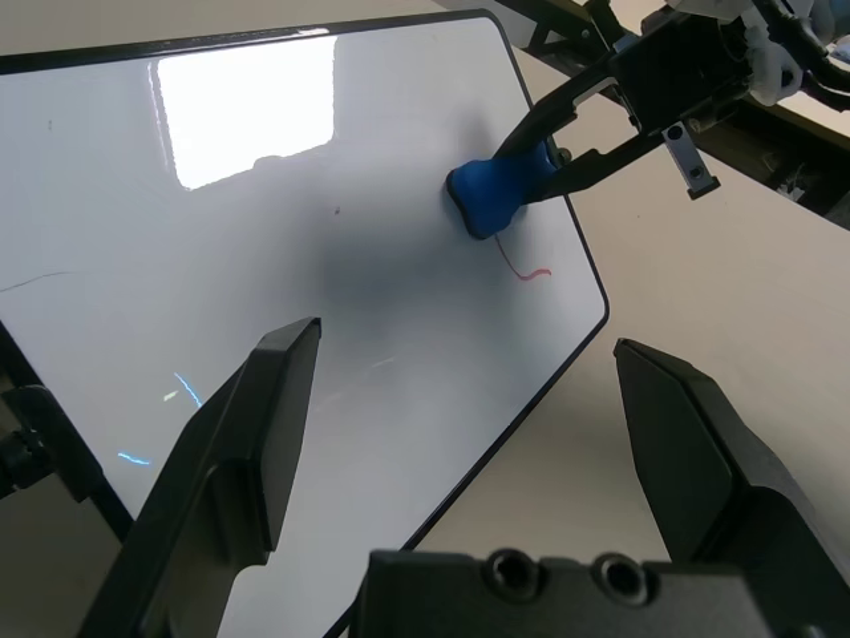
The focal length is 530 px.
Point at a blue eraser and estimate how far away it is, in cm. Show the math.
Position in the image: (488, 189)
Edges: (459, 209), (552, 162)
Size in the image = √((552 - 459)² + (209 - 162)²) = 104 px
Physical size ≈ 5.8 cm
Depth = focal length × physical size / size in the image = 530 × 5.8 / 104 = 29.6 cm
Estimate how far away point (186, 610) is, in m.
0.07
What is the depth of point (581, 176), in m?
0.27
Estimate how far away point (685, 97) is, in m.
0.23
